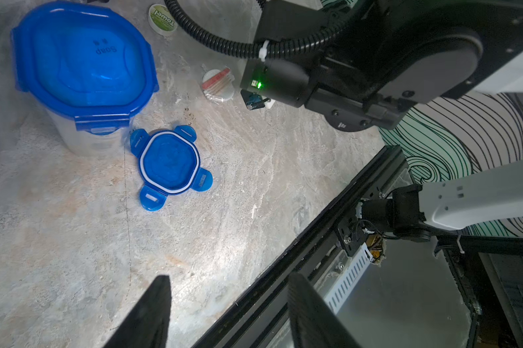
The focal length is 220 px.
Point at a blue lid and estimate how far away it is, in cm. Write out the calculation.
Pixel: (84, 58)
Endpoints: (51, 110), (116, 14)
Span in pixels = sqrt((116 - 51)^2 + (110 - 14)^2) = 116 px
Real span ≈ 8.5 cm
Distance from the camera = focal length * real span / span in pixels = 220 * 8.5 / 116 = 16.1 cm
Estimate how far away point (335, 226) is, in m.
0.447
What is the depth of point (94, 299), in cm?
24.3
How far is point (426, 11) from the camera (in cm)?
12.0
